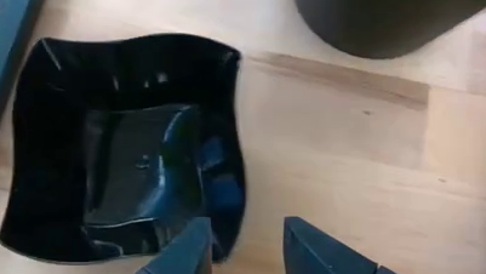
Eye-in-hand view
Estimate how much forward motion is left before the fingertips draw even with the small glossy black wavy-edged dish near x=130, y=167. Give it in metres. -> 0.073 metres
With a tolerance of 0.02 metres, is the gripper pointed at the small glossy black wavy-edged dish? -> no
